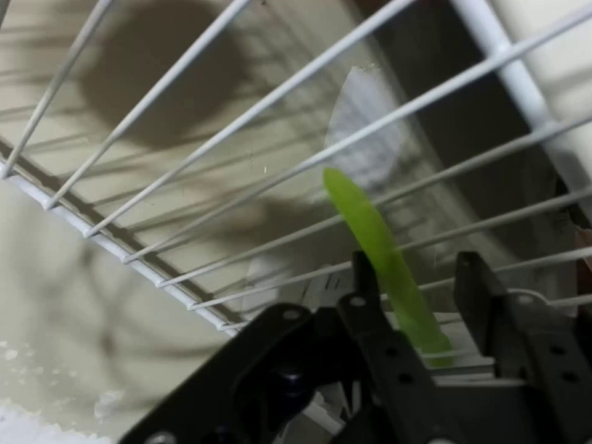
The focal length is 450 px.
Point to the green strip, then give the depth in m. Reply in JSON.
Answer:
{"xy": [391, 261], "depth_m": 0.169}

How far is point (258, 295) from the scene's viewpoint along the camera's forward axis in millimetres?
368

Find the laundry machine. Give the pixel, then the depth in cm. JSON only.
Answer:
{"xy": [591, 59], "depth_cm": 24.5}

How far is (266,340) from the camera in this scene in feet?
0.356

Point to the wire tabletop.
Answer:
(523,92)

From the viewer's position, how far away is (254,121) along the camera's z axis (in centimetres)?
43.0

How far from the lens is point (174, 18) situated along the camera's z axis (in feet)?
1.297

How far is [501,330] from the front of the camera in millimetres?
119

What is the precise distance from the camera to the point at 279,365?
4.21 inches

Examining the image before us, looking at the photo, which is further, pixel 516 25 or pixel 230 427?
pixel 516 25

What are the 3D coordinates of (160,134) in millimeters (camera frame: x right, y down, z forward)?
(-104, -68, 362)

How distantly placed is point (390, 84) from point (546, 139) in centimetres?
51.8

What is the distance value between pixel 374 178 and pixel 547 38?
434 mm

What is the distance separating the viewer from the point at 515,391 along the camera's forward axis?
90 mm

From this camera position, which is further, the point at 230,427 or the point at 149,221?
the point at 149,221

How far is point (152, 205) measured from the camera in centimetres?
34.3

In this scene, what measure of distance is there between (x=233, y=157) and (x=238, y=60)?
10.2 cm

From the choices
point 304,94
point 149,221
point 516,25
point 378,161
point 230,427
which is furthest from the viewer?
point 378,161

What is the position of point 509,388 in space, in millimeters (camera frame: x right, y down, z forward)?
(45, 35, 91)

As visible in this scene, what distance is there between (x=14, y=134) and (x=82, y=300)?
110mm

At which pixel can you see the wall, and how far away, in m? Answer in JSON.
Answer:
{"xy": [11, 266], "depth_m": 0.271}
